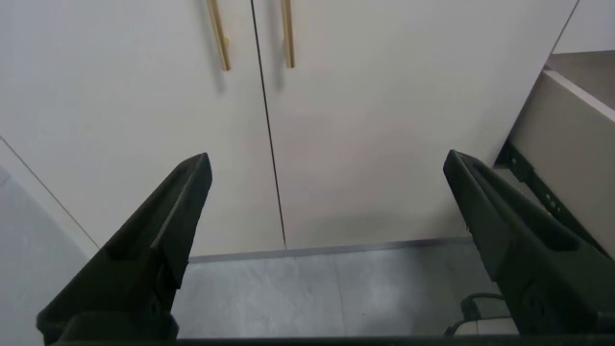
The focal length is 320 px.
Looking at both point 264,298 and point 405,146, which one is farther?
point 264,298

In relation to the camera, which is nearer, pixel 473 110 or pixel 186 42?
pixel 186 42

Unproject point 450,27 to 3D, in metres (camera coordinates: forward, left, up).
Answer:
(0.398, -0.185, 0.192)

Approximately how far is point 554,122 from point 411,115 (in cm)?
20.7

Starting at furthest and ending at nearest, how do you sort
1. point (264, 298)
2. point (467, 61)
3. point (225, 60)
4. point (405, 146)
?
point (264, 298) → point (405, 146) → point (467, 61) → point (225, 60)

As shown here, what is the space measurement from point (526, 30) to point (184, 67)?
450mm

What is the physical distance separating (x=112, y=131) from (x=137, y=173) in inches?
3.38

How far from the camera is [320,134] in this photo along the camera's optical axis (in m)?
0.497

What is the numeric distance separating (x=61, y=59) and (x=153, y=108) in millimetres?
112

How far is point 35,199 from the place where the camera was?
530mm

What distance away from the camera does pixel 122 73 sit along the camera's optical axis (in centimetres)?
39.9

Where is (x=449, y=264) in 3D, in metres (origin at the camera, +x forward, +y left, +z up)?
(0.802, -0.369, -0.224)

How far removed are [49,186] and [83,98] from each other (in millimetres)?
200

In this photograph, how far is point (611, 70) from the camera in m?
0.494

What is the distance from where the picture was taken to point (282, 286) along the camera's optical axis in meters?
0.779

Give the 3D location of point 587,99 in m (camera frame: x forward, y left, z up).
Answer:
(0.415, -0.378, 0.105)

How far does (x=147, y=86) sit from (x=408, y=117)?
38.1cm

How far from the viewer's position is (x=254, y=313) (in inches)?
28.87

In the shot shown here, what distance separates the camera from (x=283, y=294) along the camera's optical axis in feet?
2.511

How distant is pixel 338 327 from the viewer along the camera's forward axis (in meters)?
0.710

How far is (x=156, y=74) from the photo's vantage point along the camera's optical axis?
40.4 cm

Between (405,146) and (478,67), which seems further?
(405,146)

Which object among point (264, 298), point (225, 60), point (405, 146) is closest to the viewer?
point (225, 60)
